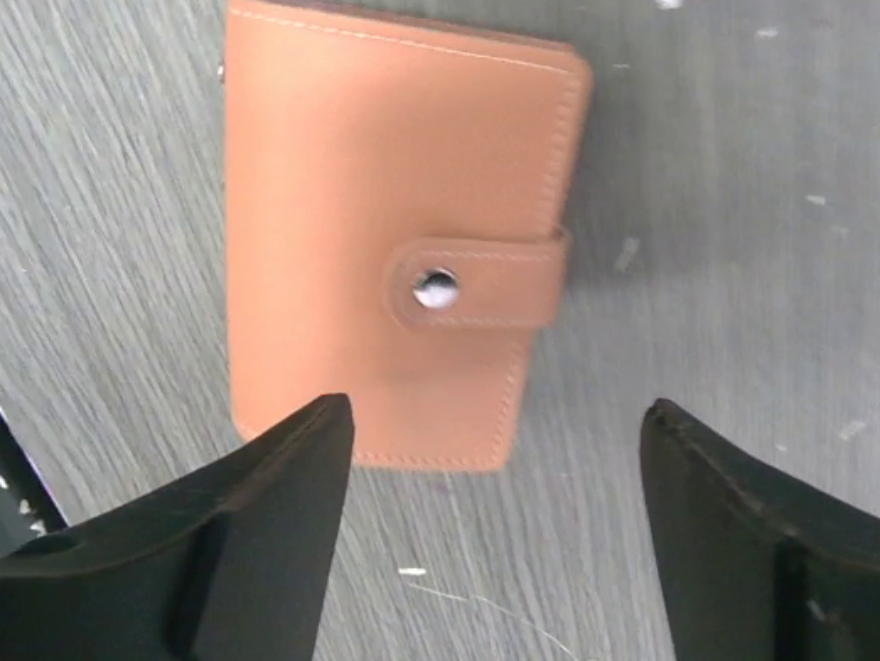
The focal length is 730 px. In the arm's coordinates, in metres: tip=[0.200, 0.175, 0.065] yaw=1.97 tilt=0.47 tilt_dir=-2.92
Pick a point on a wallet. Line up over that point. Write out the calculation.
Wallet: at (407, 120)
Where the gripper would land: (482, 358)
Error right in the picture ≈ -0.015 m
Error up in the picture ≈ 0.055 m
Picture right, in the arm's axes = (cos(yaw), sin(yaw)) = (cos(1.97), sin(1.97)) = (-0.389, 0.921)
Picture up, in the arm's axes = (-sin(yaw), cos(yaw)) = (-0.921, -0.389)
Move = error right * picture right + error up * picture up = -0.015 * (-0.389, 0.921) + 0.055 * (-0.921, -0.389) = (-0.045, -0.035) m
Goal = tip + move = (0.200, 0.175) + (-0.045, -0.035) = (0.155, 0.140) m
Length of the move = sqrt((-0.045)^2 + (-0.035)^2) = 0.057 m
Lined up before the move (within 0.02 m)? 0.057 >= 0.02, so no
